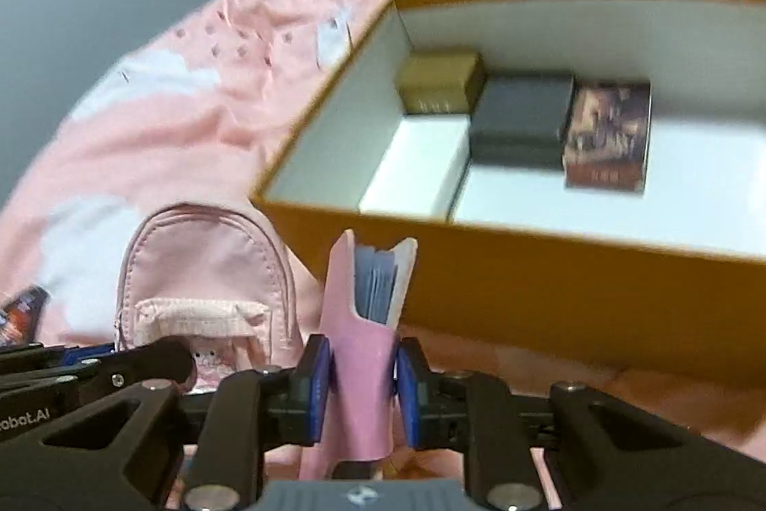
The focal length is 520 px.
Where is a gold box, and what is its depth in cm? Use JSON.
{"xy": [439, 83], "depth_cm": 37.5}
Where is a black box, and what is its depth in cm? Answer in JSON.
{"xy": [522, 118], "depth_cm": 35.3}
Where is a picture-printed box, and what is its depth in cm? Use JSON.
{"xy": [607, 136], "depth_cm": 32.4}
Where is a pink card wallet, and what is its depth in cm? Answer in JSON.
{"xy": [360, 349], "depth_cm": 13.6}
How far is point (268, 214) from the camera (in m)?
0.287
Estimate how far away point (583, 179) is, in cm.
33.0
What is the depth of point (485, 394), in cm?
9.2
